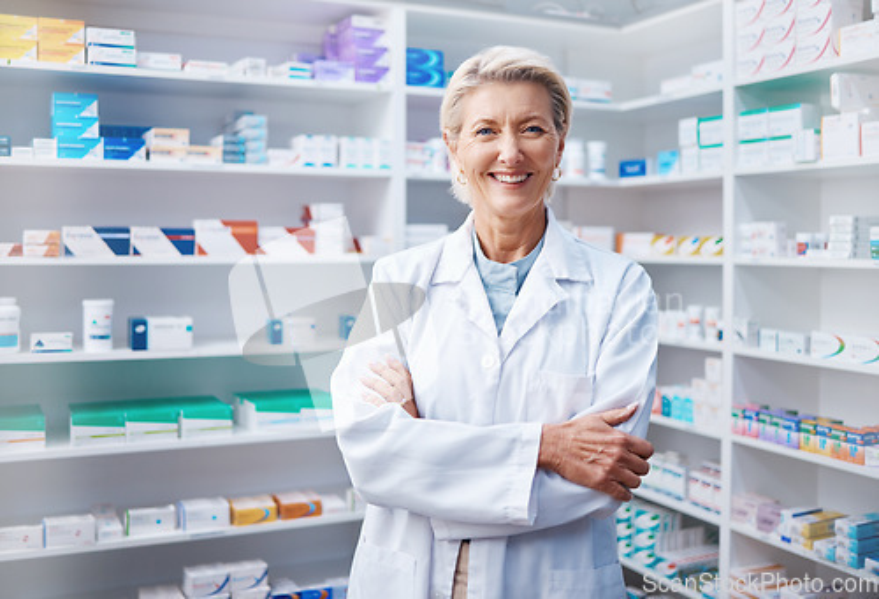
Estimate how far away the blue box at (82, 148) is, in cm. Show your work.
Opposite edges: (56, 147), (103, 147)
Real size ≈ 17.2 cm
Size in the image = 103 − 56 = 47 px
Focal length ≈ 860 px
Depth = focal length × real size / size in the image = 860 × 17.2 / 47 = 314.7 cm
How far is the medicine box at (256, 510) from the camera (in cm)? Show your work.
Opposite edges: (230, 512), (277, 508)
Real size ≈ 18.9 cm
Size in the image = √((277 − 230)² + (512 − 508)²) = 47 px
Depth = focal length × real size / size in the image = 860 × 18.9 / 47 = 345.8 cm
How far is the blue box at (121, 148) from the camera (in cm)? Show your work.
Opposite edges: (103, 148), (145, 149)
Real size ≈ 15.9 cm
Size in the image = √((145 − 103)² + (149 − 148)²) = 42 px
Depth = focal length × real size / size in the image = 860 × 15.9 / 42 = 325.6 cm
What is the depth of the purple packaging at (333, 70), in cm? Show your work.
Opposite edges: (312, 70), (354, 71)
Real size ≈ 17.0 cm
Size in the image = √((354 − 312)² + (71 − 70)²) = 42 px
Depth = focal length × real size / size in the image = 860 × 17.0 / 42 = 348.1 cm
